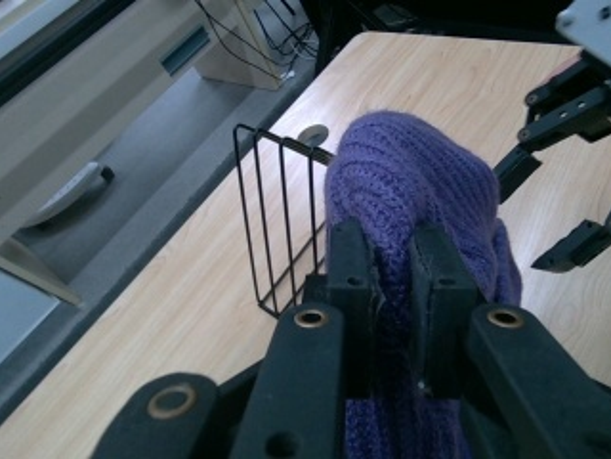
Input: Say whether the surface at (x=147, y=159) is located less than 1300mm from the camera that shot this. Answer in JSON.
Output: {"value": false}
Input: Is it more than 2000mm from the camera to the surface at (x=361, y=20)? Answer in JSON.
Output: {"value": false}
Input: Compared with the surface at (x=107, y=20), is the surface at (x=560, y=217) farther from the camera? Answer in JSON.
Output: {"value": false}
Input: Compare the depth of the surface at (x=464, y=48) and the surface at (x=31, y=375). Which is farther? Answer in JSON.
Output: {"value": "surface at (x=31, y=375)"}
Input: What's the camera depth reading for the surface at (x=476, y=146) (mm)? Answer in JSON.
Output: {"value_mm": 469}
Input: The surface at (x=560, y=217) to the surface at (x=476, y=146), how far (mm)? Answer in JSON.
Output: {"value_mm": 132}
Input: Quick check: how far is the surface at (x=361, y=20) from the surface at (x=464, y=48) (mm)? Answer in JSON.
Output: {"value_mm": 1049}
